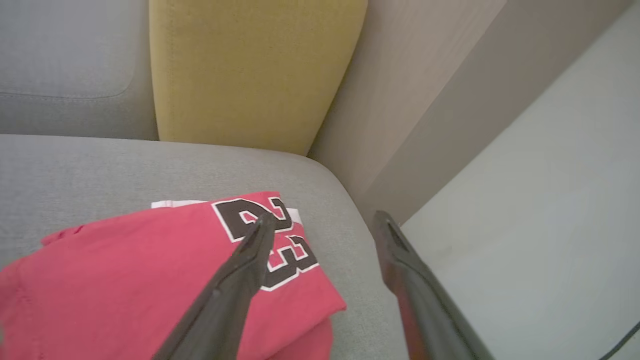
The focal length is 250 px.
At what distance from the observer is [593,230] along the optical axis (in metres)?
0.340

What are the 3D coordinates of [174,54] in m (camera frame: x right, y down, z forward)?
(-0.206, -0.205, 0.341)

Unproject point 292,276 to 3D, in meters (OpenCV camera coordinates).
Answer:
(-0.025, 0.070, 0.223)

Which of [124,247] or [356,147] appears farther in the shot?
[356,147]

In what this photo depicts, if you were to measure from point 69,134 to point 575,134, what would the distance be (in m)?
0.782

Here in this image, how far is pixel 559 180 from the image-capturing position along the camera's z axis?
370 millimetres

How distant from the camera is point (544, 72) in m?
0.337

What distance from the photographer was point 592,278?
343 mm

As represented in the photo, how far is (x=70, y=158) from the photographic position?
0.857ft

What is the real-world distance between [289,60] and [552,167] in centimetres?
44.5

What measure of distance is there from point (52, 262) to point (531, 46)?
509mm

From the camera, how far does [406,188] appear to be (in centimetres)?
48.1

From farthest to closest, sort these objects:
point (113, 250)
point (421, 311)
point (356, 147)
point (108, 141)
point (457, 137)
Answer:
point (356, 147) → point (457, 137) → point (108, 141) → point (113, 250) → point (421, 311)

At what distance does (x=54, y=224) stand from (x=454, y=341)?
0.307 metres

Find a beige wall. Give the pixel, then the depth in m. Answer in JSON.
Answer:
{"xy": [424, 90], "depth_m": 0.328}

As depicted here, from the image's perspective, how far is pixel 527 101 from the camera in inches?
15.01

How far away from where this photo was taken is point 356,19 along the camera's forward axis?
14.39 inches

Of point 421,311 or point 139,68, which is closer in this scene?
point 421,311
